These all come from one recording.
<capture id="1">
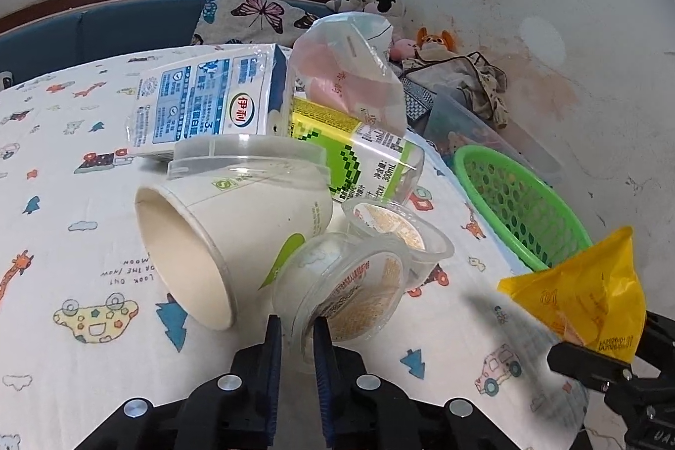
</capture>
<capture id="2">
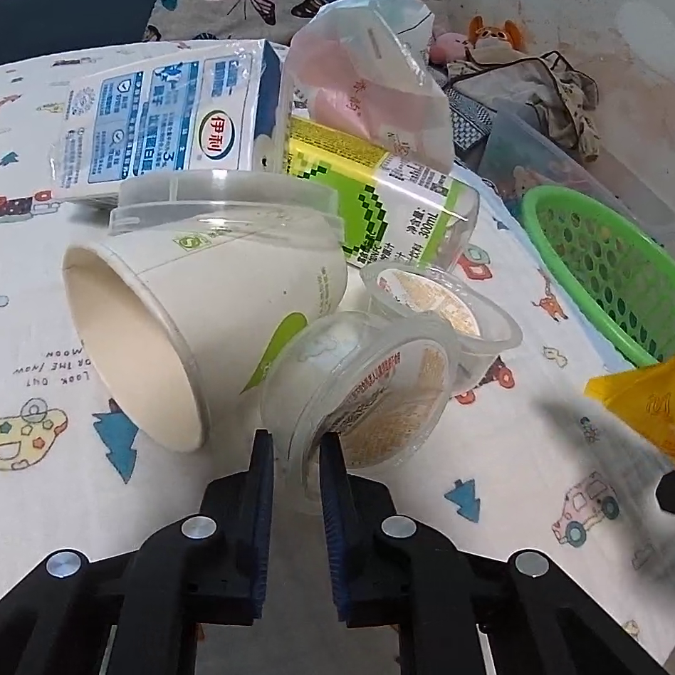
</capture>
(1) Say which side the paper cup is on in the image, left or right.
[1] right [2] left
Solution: 2
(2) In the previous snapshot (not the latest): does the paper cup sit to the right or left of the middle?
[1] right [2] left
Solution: 2
